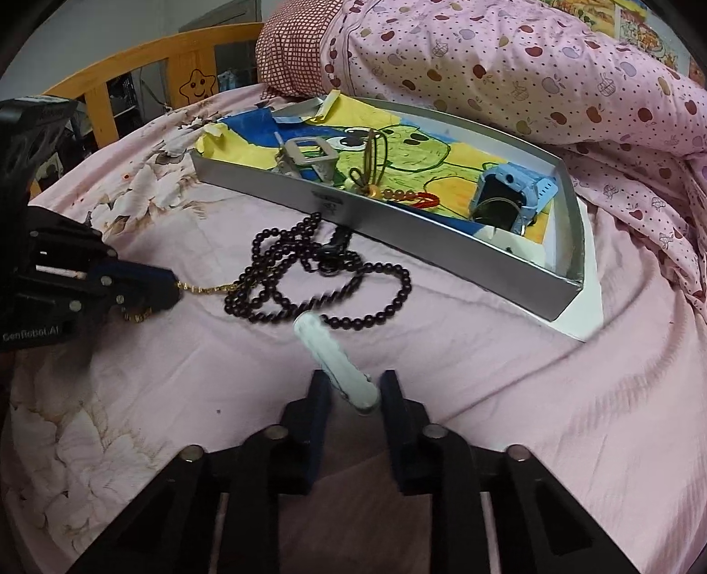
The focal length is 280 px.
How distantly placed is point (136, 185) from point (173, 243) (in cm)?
13.6

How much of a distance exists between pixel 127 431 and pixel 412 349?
0.150m

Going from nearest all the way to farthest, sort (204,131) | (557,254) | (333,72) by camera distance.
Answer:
(557,254), (204,131), (333,72)

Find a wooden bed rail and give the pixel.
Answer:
(141, 55)

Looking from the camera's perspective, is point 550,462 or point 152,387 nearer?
point 550,462

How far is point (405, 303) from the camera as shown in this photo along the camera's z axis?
14.6 centimetres

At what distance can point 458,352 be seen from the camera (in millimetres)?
126

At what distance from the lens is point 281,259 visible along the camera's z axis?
17.0cm

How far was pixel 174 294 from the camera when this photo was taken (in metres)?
0.141

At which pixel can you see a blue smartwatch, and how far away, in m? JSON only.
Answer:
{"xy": [510, 194], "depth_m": 0.148}

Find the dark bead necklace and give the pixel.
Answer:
[313,281]

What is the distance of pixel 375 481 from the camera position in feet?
0.286

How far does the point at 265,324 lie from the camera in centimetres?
13.8

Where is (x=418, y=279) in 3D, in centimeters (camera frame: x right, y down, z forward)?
(3.7, -0.4, 15.7)

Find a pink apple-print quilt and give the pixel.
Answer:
[519,71]

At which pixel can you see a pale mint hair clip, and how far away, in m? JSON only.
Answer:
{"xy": [331, 355], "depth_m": 0.123}

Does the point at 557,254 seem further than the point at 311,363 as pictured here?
Yes

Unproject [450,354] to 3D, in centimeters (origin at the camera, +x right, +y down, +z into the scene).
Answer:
(4.6, 3.1, 12.5)

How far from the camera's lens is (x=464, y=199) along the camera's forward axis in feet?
0.725

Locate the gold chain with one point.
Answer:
(207,289)

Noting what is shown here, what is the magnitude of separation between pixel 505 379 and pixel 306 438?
9.6 cm

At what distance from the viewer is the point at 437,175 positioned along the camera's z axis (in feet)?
0.814

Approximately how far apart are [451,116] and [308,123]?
19.3cm
